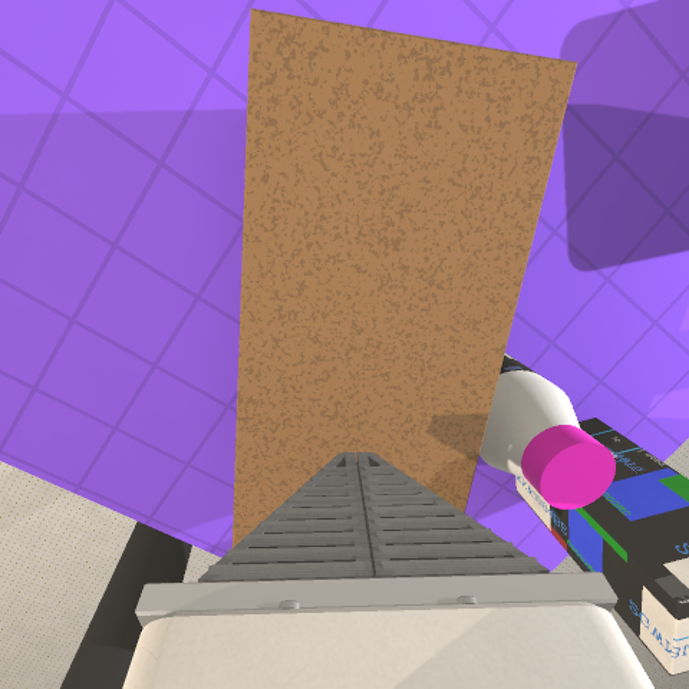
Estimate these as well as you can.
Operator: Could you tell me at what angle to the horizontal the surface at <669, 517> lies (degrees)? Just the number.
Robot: 90
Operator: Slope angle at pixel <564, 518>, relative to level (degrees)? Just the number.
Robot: 90
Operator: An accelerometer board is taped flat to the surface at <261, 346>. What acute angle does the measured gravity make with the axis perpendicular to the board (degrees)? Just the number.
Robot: 0
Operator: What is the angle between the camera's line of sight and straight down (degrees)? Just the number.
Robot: 20
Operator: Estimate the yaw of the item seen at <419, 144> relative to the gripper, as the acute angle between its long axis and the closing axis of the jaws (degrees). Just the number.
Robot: 84
